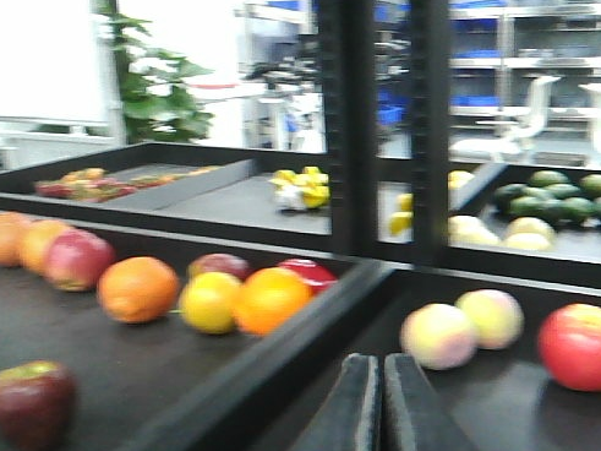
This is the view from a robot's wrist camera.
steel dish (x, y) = not in this picture
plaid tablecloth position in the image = no plaid tablecloth visible
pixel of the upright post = (350, 109)
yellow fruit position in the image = (212, 303)
